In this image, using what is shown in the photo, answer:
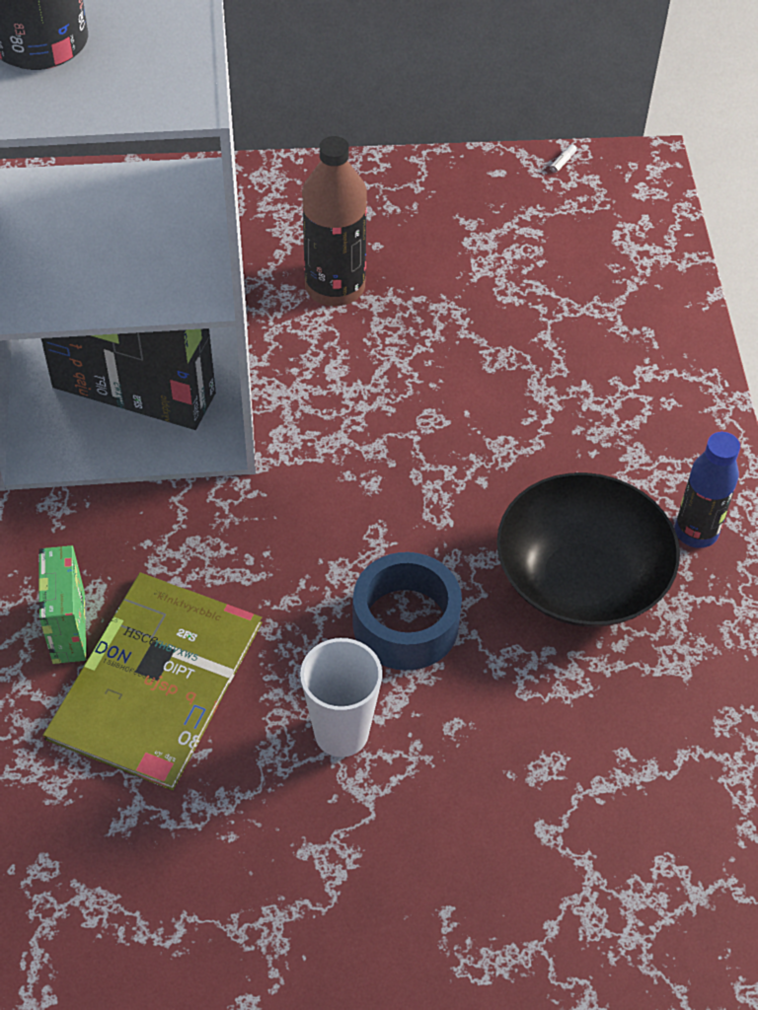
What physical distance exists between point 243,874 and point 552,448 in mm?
549

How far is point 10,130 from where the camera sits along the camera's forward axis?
1.244 m

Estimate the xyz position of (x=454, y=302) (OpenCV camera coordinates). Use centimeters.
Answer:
(8.3, -22.3, 176.1)

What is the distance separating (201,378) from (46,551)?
0.844 feet

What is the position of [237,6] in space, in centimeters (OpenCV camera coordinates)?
(-17.2, -60.7, 195.3)

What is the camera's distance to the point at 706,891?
1374 mm

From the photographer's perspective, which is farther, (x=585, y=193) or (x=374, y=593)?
(x=585, y=193)

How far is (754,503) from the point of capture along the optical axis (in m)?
1.611

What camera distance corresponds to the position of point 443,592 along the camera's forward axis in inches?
59.24

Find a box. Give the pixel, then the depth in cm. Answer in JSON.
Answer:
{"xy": [62, 605], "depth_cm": 143.0}

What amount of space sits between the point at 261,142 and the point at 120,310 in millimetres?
764

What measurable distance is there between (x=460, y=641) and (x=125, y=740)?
1.061 ft

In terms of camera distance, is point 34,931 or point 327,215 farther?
point 327,215

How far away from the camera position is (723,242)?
2818mm

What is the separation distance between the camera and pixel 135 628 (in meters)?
1.502

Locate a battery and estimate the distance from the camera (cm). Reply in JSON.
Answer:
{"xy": [563, 158], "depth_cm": 188.1}

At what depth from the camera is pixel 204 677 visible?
4.835 feet

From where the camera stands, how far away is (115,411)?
5.426 ft

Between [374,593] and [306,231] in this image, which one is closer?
[374,593]
